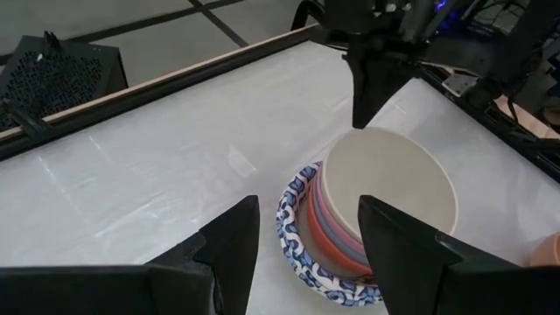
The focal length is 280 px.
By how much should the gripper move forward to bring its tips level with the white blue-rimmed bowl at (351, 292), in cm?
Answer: 10.0
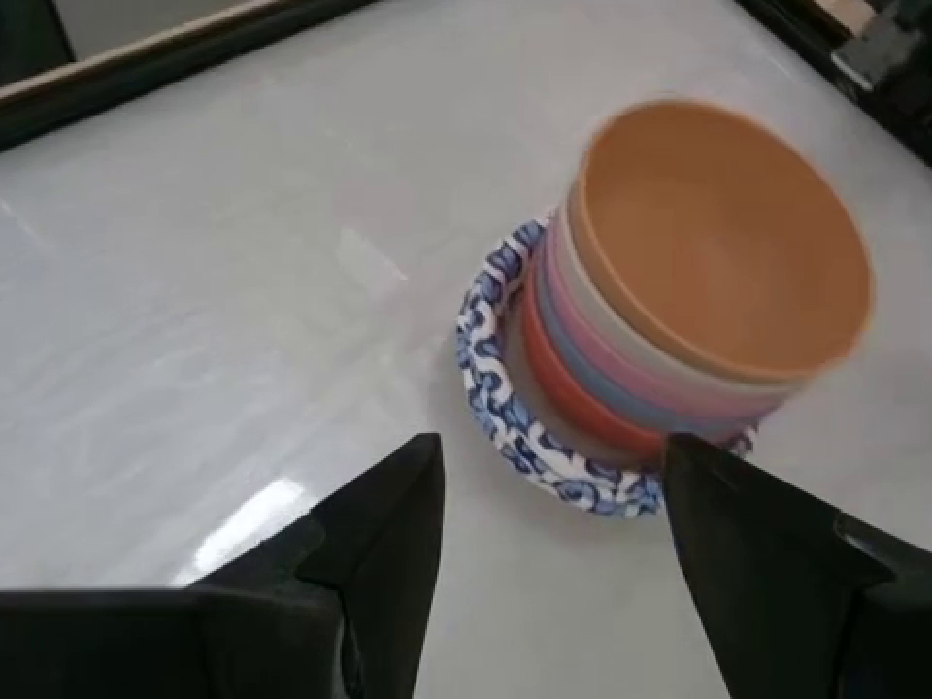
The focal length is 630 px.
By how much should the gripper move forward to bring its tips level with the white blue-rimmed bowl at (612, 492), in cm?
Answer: 13.7
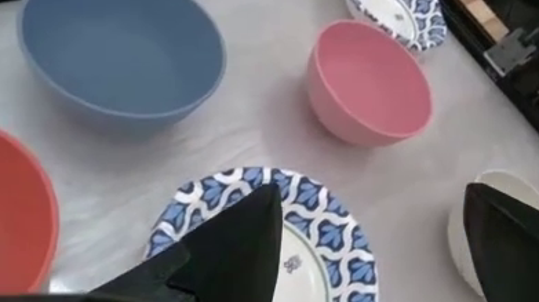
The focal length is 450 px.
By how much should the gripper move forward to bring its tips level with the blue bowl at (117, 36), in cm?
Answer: 32.3
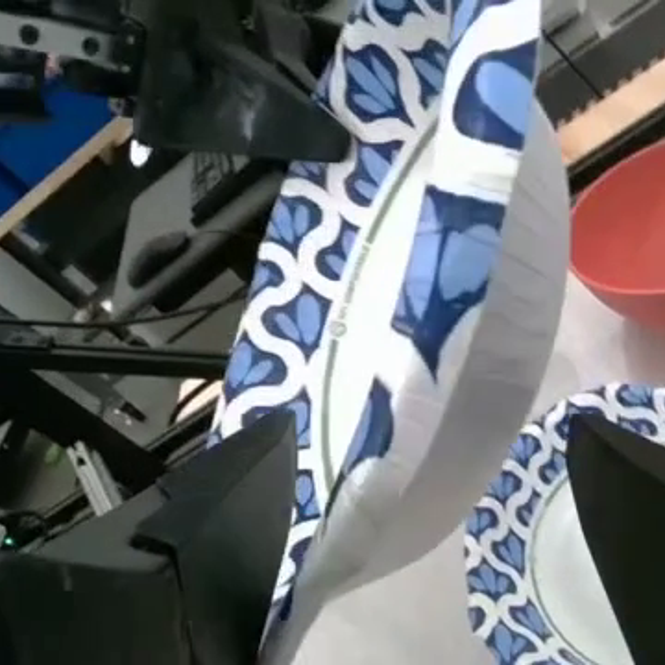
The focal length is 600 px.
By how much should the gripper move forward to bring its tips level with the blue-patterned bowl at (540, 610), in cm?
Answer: 14.2
